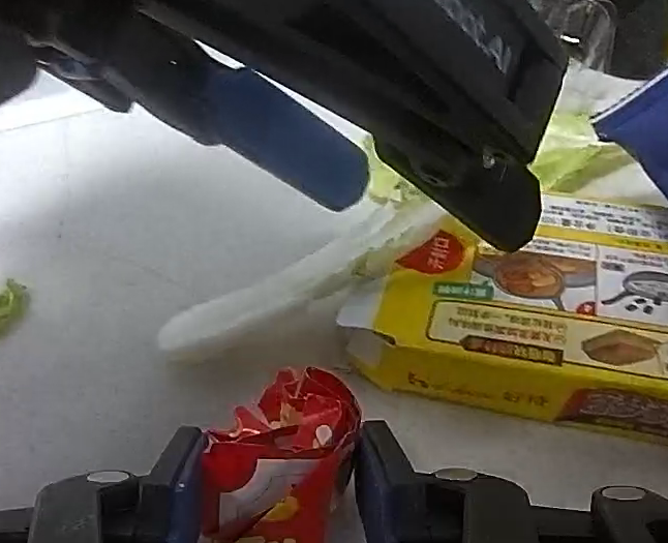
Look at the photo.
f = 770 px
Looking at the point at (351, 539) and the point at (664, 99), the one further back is the point at (664, 99).
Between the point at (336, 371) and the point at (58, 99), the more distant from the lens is the point at (58, 99).
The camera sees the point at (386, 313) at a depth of 0.185 m.
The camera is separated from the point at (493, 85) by 0.093 m.
